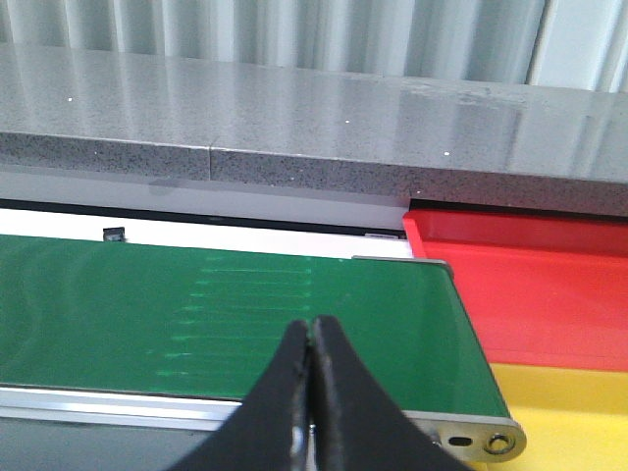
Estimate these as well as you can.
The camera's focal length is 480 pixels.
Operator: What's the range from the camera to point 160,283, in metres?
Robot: Maybe 0.331 metres.
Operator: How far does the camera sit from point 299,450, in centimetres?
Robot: 6.7 centimetres, roughly.
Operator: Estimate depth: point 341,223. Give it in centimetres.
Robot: Looks like 56.2 centimetres.
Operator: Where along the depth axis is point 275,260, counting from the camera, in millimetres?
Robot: Close to 366 millimetres.
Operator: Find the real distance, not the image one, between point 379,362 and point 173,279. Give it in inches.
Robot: Around 6.0 inches.
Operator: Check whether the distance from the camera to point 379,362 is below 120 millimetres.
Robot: No.
